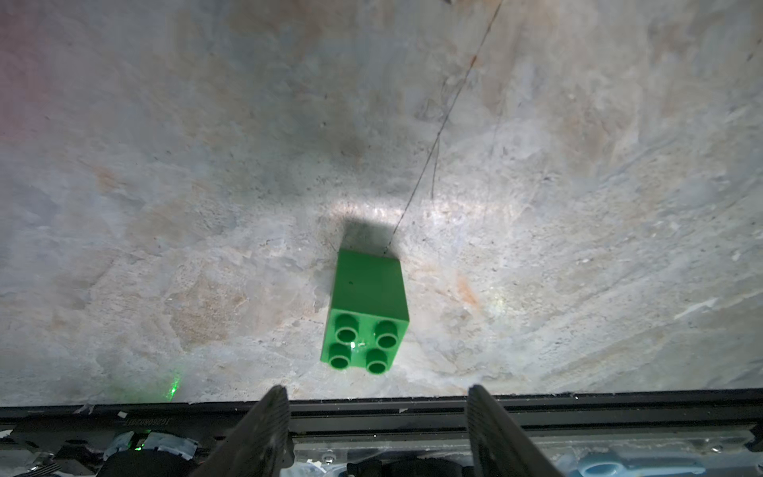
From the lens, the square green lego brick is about 109 millimeters away.
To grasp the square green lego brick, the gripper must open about 32 millimeters.
